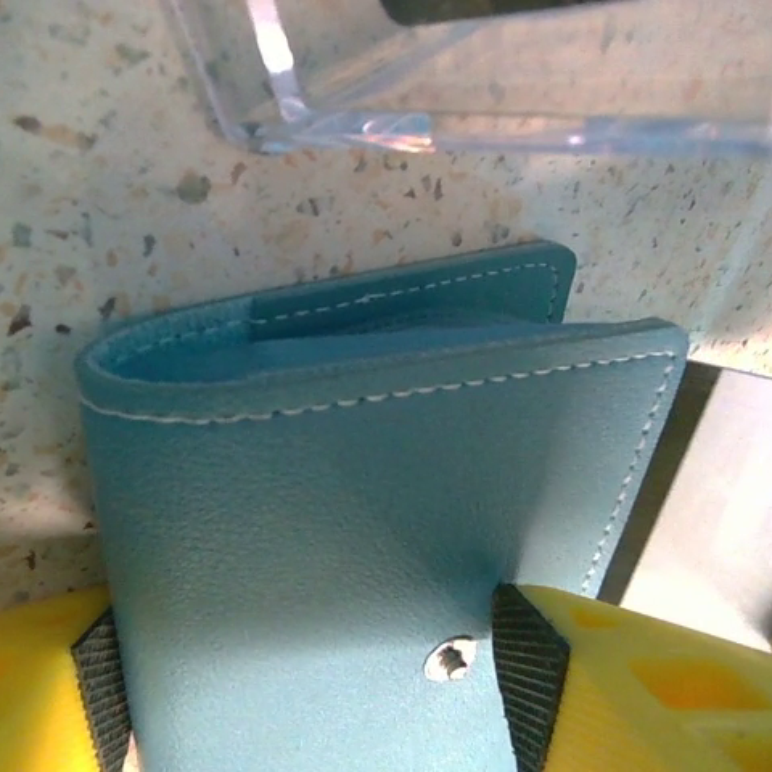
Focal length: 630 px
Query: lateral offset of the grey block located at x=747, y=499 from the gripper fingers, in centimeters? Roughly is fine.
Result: About 6 cm right, I think.
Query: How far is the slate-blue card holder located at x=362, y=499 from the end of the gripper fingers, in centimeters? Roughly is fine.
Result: 3 cm, roughly.
